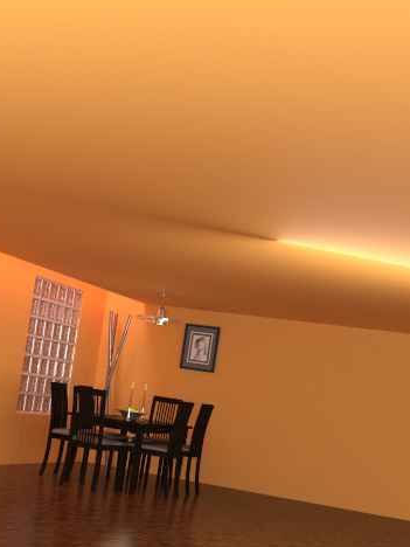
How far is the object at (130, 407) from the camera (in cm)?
864.8
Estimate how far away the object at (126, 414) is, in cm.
892.4
